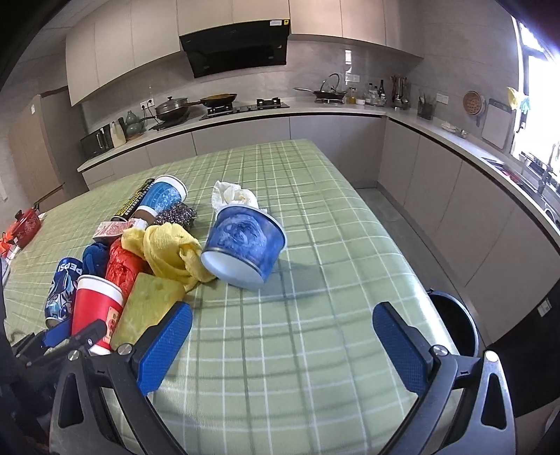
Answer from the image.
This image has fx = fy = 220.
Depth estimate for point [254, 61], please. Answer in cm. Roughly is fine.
~143 cm
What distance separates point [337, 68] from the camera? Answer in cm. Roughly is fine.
~157 cm
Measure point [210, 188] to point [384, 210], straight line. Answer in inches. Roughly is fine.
~66 in
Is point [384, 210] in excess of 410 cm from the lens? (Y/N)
N
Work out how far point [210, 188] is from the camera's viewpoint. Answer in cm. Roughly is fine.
~38 cm
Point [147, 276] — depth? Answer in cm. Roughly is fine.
~19 cm
